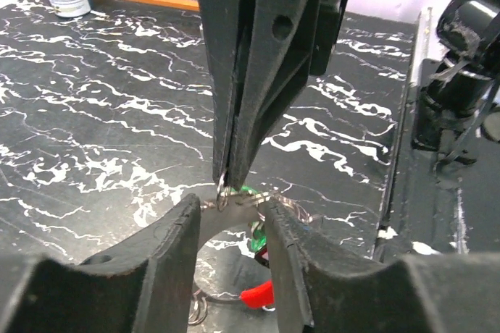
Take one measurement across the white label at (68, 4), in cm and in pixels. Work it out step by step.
Physical size ≈ 5.8 cm
Edge pixels: (53, 6), (88, 2)
Apparent size = √((88 − 53)² + (6 − 2)²) = 35 px
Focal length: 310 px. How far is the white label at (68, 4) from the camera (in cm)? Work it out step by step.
Distance = focal length × physical size ÷ apparent size = 310 × 5.8 ÷ 35 = 51.4 cm
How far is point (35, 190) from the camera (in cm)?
31.4
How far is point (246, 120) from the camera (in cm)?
14.0
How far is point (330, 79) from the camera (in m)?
0.448
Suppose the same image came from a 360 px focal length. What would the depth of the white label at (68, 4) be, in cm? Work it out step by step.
Distance = focal length × physical size ÷ apparent size = 360 × 5.8 ÷ 35 = 59.7 cm
